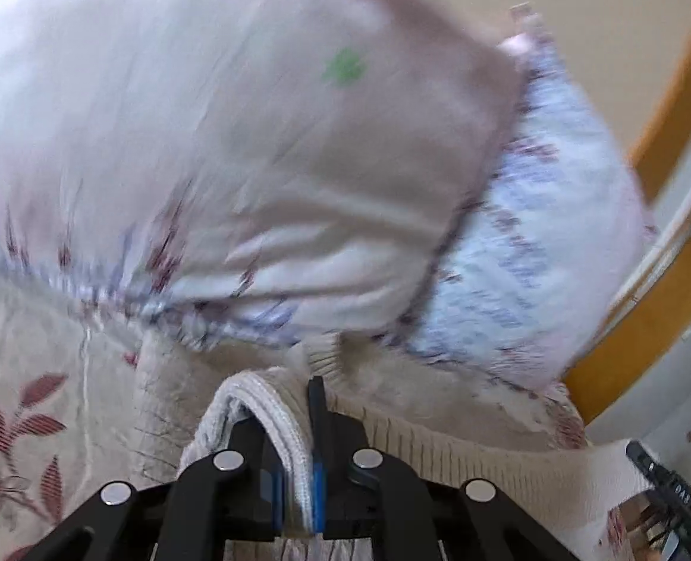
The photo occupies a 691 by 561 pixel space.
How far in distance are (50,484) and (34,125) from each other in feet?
0.61

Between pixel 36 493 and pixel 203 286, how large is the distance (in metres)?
0.16

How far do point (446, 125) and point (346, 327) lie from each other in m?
0.17

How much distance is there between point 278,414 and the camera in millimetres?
88

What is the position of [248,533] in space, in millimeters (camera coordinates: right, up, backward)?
(-18, -52, -60)

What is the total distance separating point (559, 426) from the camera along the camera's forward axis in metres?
0.52

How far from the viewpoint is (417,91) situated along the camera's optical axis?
0.21 m

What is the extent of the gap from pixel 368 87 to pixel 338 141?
3.8 cm

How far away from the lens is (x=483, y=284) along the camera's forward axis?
37.4 cm

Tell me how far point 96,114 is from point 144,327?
0.15 meters

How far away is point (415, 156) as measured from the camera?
24.0 cm

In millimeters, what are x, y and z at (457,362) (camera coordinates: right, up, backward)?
(139, -98, -427)

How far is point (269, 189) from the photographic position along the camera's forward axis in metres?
0.20

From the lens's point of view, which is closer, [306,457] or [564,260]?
[306,457]

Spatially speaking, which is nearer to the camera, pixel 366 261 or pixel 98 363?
pixel 98 363

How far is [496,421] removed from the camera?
0.39 m

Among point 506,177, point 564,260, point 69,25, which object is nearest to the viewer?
point 69,25

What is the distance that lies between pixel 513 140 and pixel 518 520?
0.37 meters

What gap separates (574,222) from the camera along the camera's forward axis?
14.47 inches

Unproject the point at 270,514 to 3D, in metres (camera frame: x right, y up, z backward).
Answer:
(-0.014, -0.048, -0.062)

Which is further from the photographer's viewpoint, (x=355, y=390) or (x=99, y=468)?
(x=355, y=390)

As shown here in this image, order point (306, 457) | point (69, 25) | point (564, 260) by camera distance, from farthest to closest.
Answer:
point (564, 260)
point (69, 25)
point (306, 457)

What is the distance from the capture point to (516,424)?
0.42 metres
